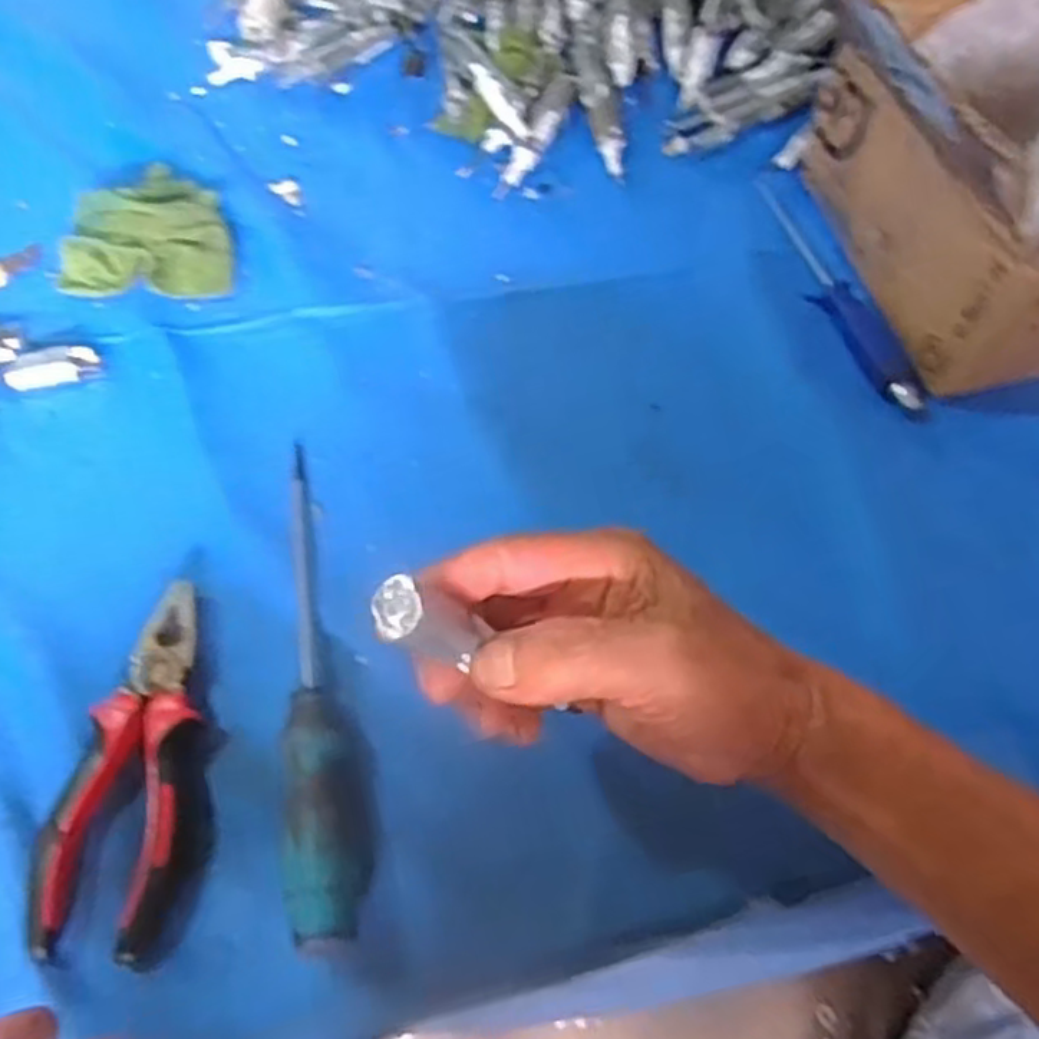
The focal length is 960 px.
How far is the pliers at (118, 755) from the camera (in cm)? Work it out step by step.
Edge pixels: (191, 582), (48, 964)
True size across the line of sight ≈ 17.5 cm
Size in the image = √((191 - 48)² + (964 - 582)²) = 408 px
Distance from the camera = focal length × true size / size in the image = 960 × 17.5 / 408 = 41.2 cm
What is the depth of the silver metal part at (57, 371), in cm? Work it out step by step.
Edge pixels: (0, 375), (101, 359)
True size across the line of sight ≈ 5.7 cm
Size in the image = √((101 - 0)² + (375 - 359)²) = 102 px
Distance from the camera = focal length × true size / size in the image = 960 × 5.7 / 102 = 53.6 cm
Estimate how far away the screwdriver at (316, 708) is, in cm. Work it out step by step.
Edge pixels: (303, 448), (300, 948)
True size across the line of sight ≈ 22.5 cm
Size in the image = √((303 - 300)² + (948 - 448)²) = 500 px
Distance from the camera = focal length × true size / size in the image = 960 × 22.5 / 500 = 43.2 cm
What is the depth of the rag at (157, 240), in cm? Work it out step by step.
Edge pixels: (59, 250), (235, 250)
True size across the line of sight ≈ 10.4 cm
Size in the image = 235 - 59 = 176 px
Distance from the camera = focal length × true size / size in the image = 960 × 10.4 / 176 = 56.7 cm
